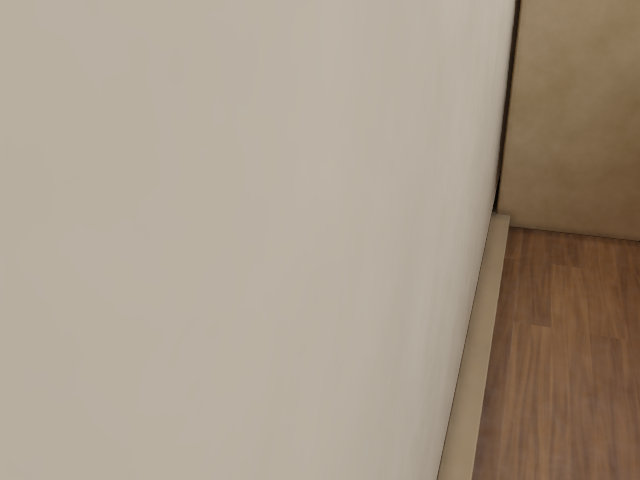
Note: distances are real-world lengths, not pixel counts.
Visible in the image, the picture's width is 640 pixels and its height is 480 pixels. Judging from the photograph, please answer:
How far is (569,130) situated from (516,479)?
4.556 feet

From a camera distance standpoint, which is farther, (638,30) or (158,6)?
(638,30)

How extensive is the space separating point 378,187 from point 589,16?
1.987m

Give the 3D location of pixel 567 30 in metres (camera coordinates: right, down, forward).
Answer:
(0.895, -0.757, 2.065)

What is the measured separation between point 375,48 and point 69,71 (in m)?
0.269

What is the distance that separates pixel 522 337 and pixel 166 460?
186.8 cm

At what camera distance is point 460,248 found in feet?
3.905

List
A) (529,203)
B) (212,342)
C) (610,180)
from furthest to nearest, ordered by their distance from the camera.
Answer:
(529,203) > (610,180) > (212,342)

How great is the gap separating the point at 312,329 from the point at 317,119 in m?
0.114

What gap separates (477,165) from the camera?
1349 mm

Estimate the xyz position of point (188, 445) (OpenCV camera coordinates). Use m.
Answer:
(-0.046, 0.072, 0.200)

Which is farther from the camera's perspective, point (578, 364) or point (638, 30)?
point (638, 30)

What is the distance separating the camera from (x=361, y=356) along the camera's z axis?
44.0 cm

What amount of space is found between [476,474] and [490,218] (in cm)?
128.4

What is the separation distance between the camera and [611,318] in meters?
1.952

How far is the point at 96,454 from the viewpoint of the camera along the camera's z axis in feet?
0.502

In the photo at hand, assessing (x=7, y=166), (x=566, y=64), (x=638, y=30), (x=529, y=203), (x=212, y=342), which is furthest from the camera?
(x=529, y=203)

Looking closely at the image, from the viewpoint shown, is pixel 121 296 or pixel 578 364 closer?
pixel 121 296

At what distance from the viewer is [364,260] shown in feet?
1.345

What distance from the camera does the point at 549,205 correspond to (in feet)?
7.904

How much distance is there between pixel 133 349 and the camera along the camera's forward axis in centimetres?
16.3

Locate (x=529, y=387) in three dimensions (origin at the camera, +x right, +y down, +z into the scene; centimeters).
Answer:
(62.3, 43.9, 170.0)

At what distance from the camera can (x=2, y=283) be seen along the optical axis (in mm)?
117
